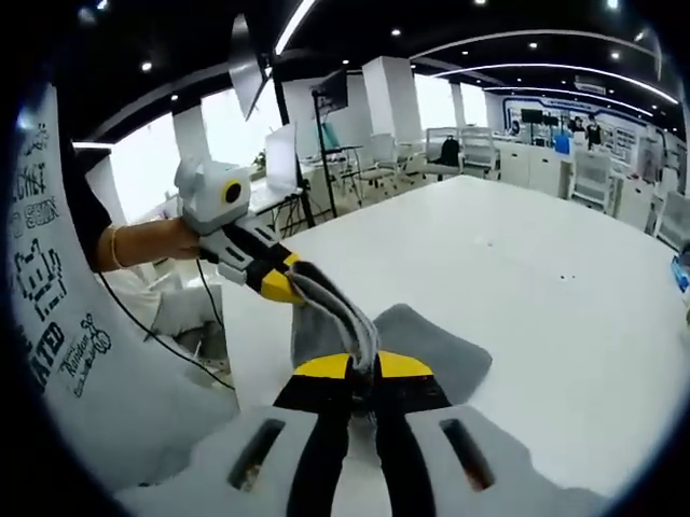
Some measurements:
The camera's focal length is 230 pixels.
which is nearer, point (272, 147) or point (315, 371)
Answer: Point (315, 371)
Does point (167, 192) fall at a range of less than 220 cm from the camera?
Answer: No
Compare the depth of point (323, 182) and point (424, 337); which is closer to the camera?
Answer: Point (424, 337)
